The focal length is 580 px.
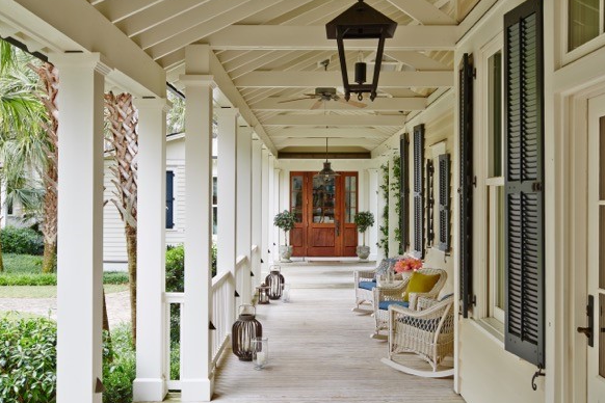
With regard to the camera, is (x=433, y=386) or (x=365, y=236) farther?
(x=365, y=236)

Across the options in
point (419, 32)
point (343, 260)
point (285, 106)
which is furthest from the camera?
point (343, 260)

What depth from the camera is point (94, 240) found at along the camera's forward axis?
3.20m

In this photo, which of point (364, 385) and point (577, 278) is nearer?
point (577, 278)

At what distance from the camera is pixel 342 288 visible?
11666 mm

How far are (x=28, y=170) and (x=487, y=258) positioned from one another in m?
13.3

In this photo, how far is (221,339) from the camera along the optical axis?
257 inches

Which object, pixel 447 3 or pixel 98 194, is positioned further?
pixel 447 3

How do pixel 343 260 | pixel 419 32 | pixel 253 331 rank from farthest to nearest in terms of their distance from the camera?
1. pixel 343 260
2. pixel 253 331
3. pixel 419 32

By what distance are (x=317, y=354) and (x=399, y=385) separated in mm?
1350

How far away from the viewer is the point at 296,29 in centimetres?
482

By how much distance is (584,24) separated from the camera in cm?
276

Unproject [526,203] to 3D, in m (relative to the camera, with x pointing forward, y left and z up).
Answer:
(3.28, -1.26, -0.01)

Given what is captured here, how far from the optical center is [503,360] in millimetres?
3911

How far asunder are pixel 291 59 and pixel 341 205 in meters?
10.7

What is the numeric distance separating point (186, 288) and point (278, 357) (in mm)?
1910

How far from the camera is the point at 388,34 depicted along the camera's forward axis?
2937 mm

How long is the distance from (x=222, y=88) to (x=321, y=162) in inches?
452

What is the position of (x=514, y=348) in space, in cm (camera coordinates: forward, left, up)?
(342, -124, -86)

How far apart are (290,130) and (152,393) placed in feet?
29.1

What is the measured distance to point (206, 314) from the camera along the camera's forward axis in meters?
5.00

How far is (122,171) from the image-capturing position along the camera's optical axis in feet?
21.2

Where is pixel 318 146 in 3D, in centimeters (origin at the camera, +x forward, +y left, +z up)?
(1643, -45, 154)
